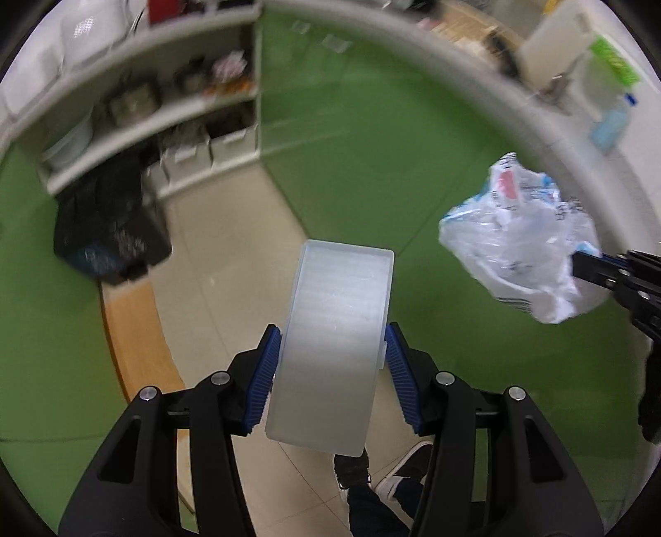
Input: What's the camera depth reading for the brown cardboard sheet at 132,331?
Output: About 75.9cm
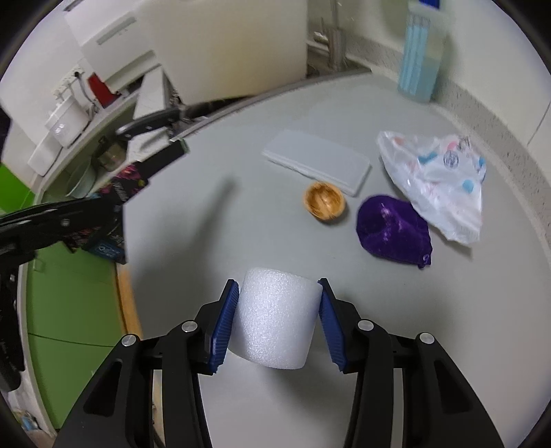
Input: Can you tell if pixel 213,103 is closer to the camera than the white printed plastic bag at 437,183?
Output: No
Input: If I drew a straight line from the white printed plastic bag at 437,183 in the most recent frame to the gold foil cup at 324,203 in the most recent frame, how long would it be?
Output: About 11.4cm
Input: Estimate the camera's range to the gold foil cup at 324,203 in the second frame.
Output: About 18.4cm
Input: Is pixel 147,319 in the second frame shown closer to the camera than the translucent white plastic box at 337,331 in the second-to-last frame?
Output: No
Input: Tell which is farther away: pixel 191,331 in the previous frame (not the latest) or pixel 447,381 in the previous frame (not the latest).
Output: Pixel 191,331 in the previous frame (not the latest)
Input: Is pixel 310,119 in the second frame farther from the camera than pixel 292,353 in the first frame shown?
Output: Yes
